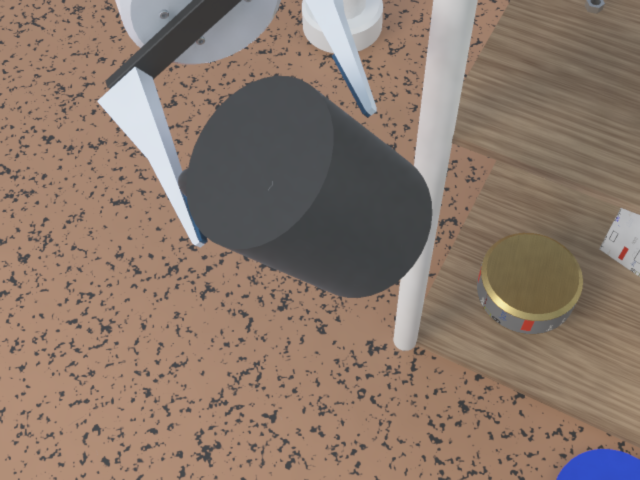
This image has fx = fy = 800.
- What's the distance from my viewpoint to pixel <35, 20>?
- About 35.8 in.
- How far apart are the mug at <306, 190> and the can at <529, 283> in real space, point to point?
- About 17.1 in.
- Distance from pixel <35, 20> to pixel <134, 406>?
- About 19.2 in.
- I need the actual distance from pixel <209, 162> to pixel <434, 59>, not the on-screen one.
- About 5.5 in.
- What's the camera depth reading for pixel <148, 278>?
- About 28.8 in.
